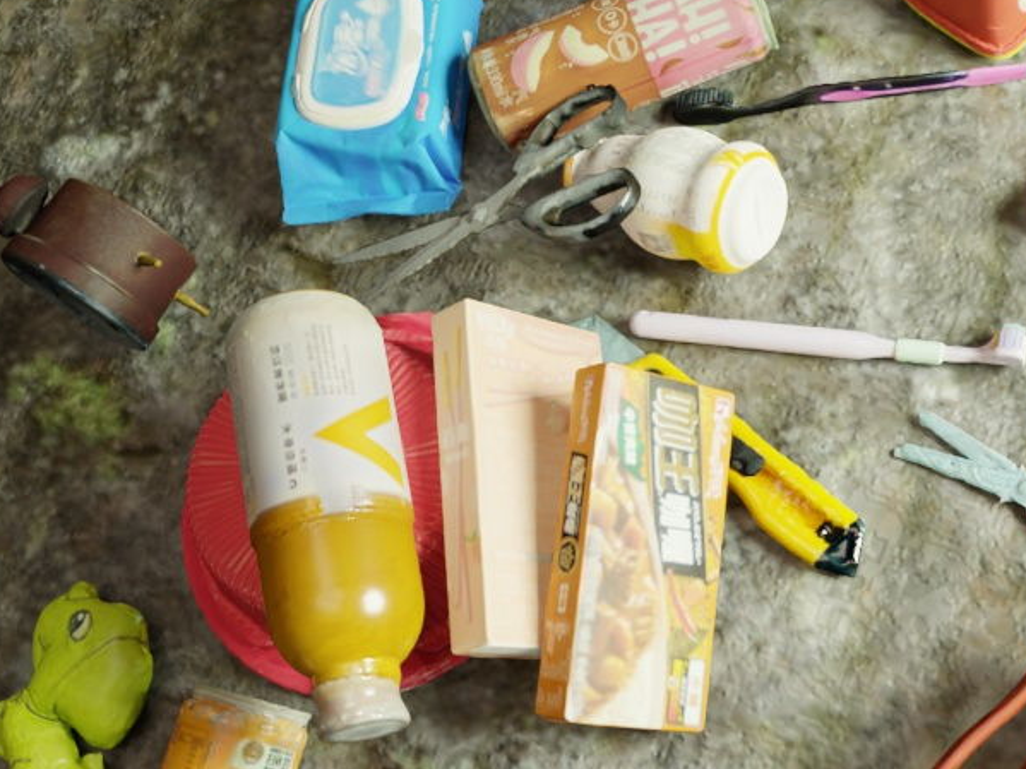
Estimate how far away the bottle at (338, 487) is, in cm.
66.1
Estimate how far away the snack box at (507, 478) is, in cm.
70.8
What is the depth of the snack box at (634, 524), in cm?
68.7
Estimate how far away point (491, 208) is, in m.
0.738
